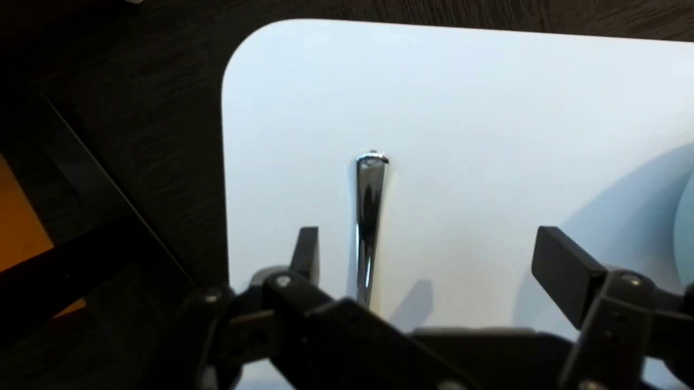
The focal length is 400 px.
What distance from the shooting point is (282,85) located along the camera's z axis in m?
0.204

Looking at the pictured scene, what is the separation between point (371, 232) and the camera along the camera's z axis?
214 millimetres

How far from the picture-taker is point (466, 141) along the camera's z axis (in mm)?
209

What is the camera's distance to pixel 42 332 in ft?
3.089

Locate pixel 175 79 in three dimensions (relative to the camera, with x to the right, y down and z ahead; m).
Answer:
(-0.366, -0.245, 0.836)

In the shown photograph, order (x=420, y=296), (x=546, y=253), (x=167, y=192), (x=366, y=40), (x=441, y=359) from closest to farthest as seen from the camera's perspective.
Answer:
(x=441, y=359), (x=546, y=253), (x=366, y=40), (x=420, y=296), (x=167, y=192)

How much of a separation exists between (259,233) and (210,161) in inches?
27.91

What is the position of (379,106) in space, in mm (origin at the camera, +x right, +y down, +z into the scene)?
(15, -47, 206)

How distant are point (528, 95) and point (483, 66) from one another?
0.092 ft

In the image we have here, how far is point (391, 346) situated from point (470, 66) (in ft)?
0.534

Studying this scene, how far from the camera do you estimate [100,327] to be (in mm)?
941

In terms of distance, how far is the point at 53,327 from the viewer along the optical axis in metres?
0.940

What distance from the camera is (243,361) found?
4.52 inches

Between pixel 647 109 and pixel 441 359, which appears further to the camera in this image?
pixel 647 109

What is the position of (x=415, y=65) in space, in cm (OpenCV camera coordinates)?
(3.3, -6.6, 20.2)

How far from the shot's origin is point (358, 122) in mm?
207

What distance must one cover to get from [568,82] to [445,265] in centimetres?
11.5

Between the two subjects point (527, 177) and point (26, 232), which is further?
point (26, 232)

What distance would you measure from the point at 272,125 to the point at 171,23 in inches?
29.83

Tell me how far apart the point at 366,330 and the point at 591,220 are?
183mm

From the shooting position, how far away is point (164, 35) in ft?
2.684

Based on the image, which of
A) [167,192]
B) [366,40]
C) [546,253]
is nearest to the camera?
[546,253]
